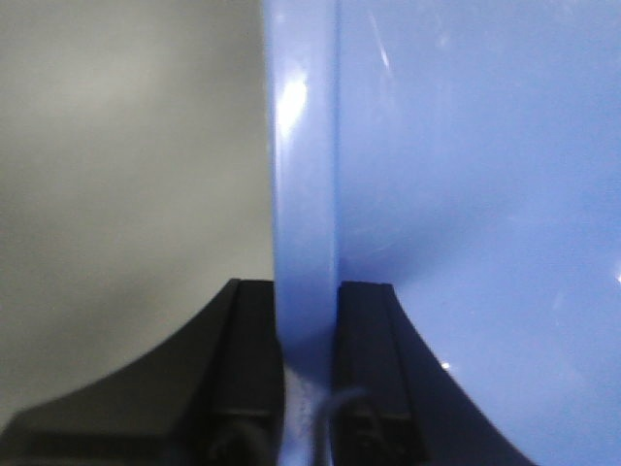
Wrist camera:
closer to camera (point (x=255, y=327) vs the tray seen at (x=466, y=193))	point (x=255, y=327)
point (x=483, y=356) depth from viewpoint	0.16 metres
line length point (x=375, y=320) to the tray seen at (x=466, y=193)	0.07 metres
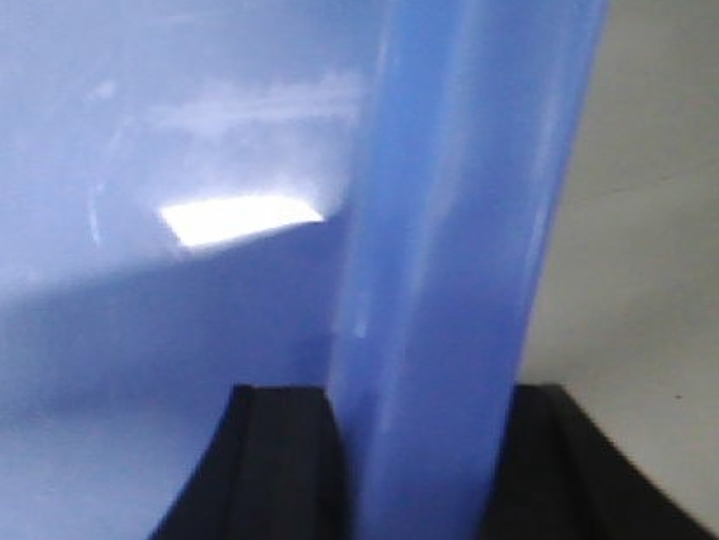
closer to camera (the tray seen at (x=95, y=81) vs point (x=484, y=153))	point (x=484, y=153)
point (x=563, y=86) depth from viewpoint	0.09 metres
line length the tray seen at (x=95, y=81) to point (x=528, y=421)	0.11 metres
